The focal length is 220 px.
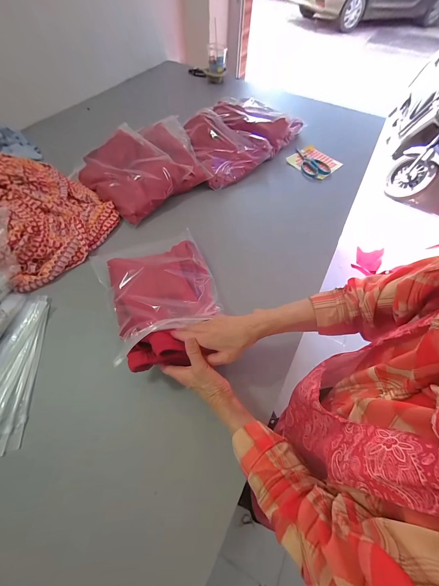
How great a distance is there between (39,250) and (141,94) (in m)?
0.929

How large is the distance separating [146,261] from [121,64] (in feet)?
3.693

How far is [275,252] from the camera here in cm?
70.9

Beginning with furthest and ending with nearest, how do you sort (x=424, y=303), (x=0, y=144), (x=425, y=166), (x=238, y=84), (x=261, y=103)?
(x=425, y=166) > (x=238, y=84) > (x=261, y=103) > (x=0, y=144) > (x=424, y=303)

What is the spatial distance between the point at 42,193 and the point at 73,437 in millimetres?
614

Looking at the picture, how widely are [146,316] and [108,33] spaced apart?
3.901ft

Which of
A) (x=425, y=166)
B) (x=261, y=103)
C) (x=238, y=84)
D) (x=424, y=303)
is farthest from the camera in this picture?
(x=425, y=166)

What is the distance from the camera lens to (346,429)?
219mm

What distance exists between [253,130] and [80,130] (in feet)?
2.894

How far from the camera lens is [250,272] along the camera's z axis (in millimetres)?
740

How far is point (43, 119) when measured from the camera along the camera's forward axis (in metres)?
1.004

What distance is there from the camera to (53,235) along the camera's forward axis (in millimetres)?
539

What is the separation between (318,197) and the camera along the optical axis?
72.6cm

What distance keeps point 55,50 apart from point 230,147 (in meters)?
0.696

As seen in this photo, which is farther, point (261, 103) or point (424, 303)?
point (261, 103)

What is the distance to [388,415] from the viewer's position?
7.14 inches

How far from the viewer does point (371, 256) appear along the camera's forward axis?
4.965 ft

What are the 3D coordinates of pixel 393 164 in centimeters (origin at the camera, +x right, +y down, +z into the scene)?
(155.5, -114.4, 198.1)

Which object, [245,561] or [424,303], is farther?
[245,561]

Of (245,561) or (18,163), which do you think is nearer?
(18,163)

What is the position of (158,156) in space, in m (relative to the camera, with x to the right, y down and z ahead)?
(-0.178, -0.400, 0.662)

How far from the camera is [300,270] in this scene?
72.0 cm

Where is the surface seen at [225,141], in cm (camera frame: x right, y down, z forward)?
(2.3, -50.7, 75.5)
